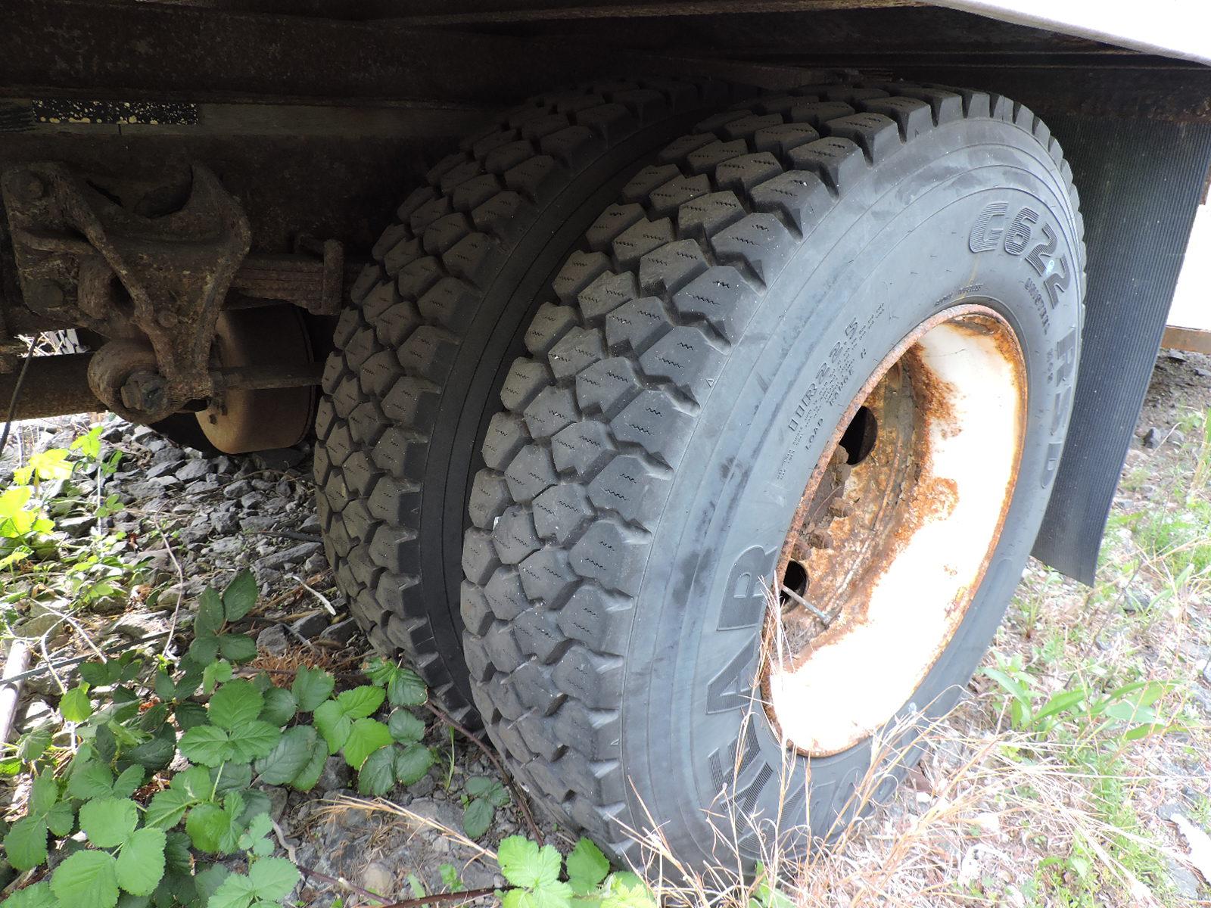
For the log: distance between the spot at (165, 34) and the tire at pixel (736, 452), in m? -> 0.84 m.
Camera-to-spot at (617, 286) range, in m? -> 1.39 m.
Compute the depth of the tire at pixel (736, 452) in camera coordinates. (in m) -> 1.31 m.
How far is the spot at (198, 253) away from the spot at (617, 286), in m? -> 0.51 m.
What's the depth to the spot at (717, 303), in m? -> 1.30 m.
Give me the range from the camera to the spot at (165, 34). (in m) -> 1.40 m.
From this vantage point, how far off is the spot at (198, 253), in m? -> 1.42 m.
